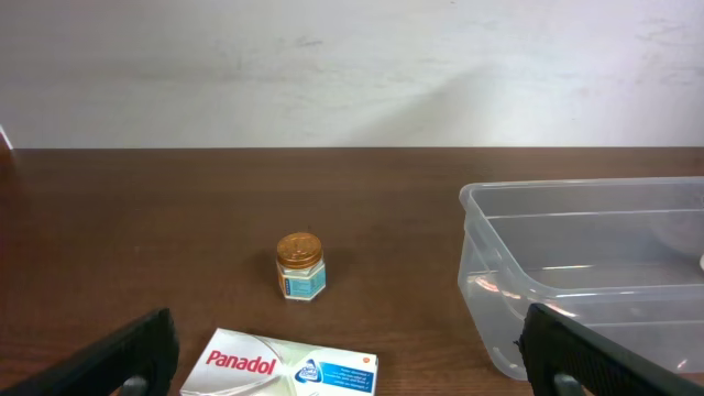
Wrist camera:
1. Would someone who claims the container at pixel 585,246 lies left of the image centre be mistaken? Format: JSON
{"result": "yes"}
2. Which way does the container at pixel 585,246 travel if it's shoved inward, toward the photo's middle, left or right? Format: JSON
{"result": "left"}
